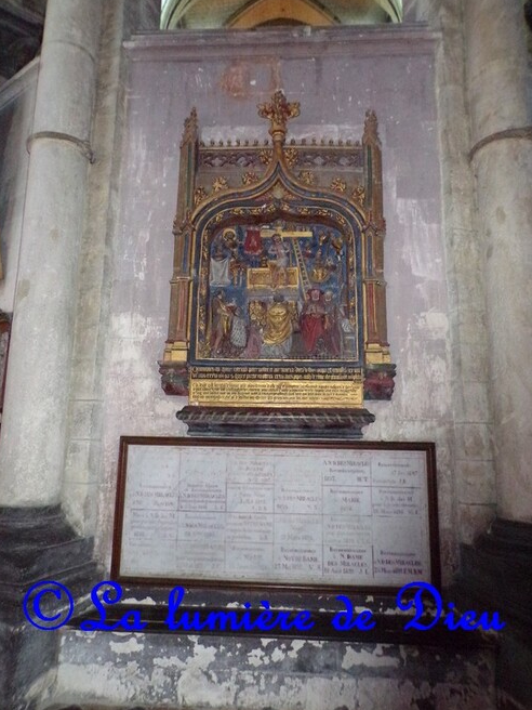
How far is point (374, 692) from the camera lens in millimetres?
2990

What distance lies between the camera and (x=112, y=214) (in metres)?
4.23

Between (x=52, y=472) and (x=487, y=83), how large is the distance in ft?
14.8

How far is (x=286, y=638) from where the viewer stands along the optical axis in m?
3.07

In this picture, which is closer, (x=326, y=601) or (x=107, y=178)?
(x=326, y=601)

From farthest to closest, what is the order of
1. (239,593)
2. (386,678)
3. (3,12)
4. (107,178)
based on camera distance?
(3,12), (107,178), (239,593), (386,678)

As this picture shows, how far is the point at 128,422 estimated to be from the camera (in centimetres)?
389

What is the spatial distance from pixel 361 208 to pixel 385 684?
343 centimetres

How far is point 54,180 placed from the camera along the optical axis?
3853mm

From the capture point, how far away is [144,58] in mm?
4608

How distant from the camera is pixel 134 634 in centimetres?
315

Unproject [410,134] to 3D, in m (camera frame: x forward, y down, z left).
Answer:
(4.31, -1.94, -1.27)

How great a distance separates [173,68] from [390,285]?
114 inches

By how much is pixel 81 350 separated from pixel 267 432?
164cm

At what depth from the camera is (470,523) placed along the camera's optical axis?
3516 millimetres

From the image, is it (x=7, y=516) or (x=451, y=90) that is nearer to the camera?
(x=7, y=516)

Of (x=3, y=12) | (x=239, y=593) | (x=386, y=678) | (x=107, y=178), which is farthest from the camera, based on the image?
(x=3, y=12)

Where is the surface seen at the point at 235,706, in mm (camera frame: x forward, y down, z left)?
(3015, 2168, 191)

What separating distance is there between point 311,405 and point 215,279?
1.34 metres

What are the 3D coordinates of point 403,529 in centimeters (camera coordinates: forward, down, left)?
(355, 127, -100)

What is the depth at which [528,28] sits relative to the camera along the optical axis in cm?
552

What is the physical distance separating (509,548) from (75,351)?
3430 millimetres
